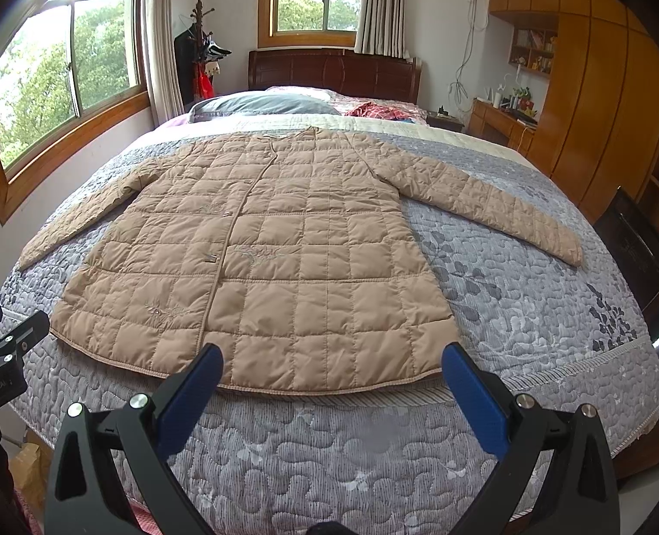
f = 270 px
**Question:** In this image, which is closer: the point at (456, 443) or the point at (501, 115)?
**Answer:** the point at (456, 443)

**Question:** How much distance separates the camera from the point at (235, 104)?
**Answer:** about 95.8 centimeters

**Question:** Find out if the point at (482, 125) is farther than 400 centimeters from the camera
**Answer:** no

